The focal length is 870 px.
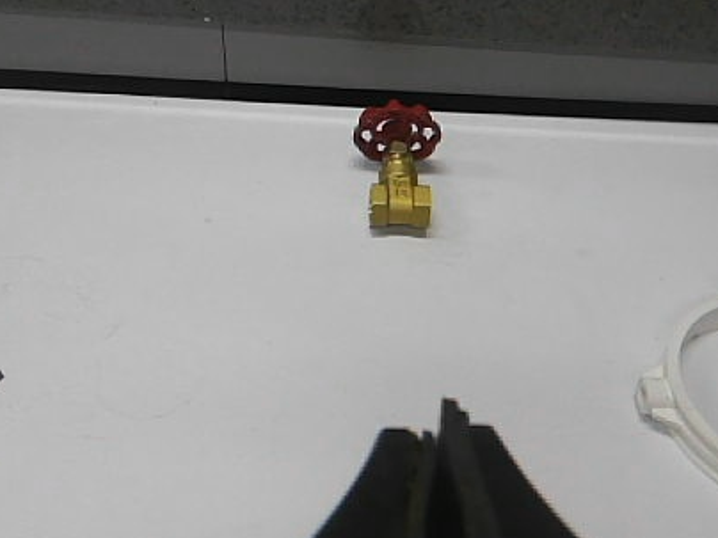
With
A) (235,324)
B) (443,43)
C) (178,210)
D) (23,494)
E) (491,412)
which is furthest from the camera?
(443,43)

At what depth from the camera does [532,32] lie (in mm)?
538

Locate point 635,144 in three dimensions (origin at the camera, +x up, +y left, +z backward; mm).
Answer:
(83, -183, -567)

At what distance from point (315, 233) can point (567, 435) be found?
0.596ft

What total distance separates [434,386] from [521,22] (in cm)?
24.5

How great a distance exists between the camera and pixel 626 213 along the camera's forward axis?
1.698 ft

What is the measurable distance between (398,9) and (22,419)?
310 mm

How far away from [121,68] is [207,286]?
190 millimetres

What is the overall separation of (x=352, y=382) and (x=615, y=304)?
153mm

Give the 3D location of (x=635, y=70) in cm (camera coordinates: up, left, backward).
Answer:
(13.1, -18.2, -56.6)

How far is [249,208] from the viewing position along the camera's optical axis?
19.88 inches

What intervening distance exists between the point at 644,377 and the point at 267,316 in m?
0.189

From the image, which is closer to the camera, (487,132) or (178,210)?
(178,210)

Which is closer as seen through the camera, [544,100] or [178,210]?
[178,210]

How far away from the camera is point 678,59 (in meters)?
0.553

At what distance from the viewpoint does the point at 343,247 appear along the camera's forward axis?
0.486 meters

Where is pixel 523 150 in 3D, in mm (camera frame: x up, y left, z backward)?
(77, -106, -558)

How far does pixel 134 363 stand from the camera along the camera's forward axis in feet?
1.385

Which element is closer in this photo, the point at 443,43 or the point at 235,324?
the point at 235,324

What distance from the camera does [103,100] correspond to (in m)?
0.570

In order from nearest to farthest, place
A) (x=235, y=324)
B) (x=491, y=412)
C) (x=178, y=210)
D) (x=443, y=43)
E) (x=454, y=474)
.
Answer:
(x=454, y=474)
(x=491, y=412)
(x=235, y=324)
(x=178, y=210)
(x=443, y=43)

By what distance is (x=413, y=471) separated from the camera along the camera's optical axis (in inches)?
4.26

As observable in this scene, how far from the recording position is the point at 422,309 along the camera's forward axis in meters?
0.456
